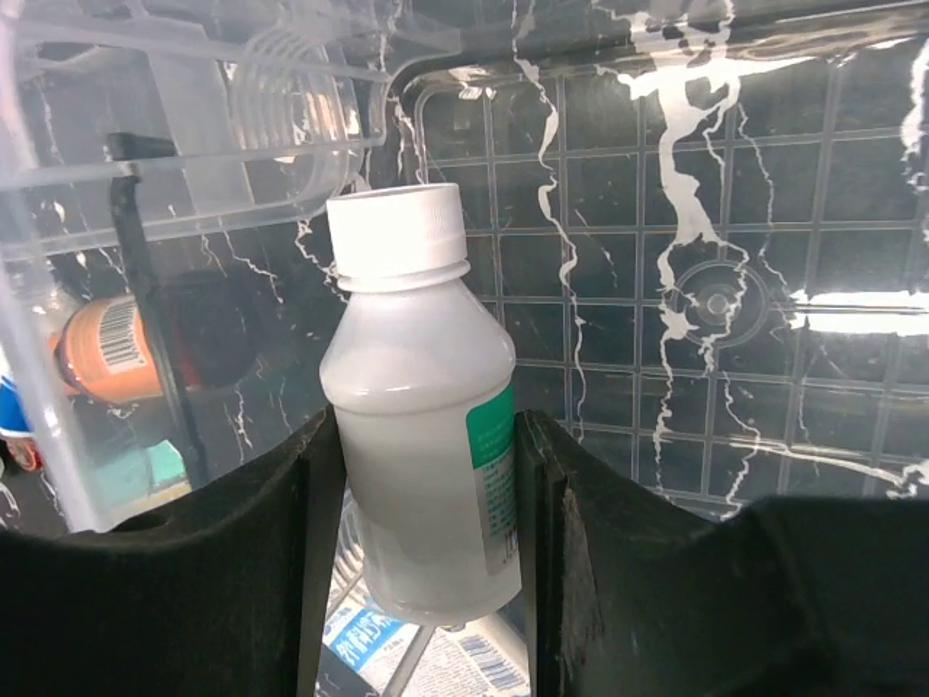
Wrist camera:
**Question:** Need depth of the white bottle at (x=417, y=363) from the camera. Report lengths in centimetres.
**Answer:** Somewhere near 11.8 centimetres.

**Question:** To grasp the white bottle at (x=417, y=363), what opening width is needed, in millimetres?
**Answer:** Probably around 39 millimetres.

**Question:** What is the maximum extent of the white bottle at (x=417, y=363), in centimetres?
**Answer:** Around 10.1 centimetres, longest side.

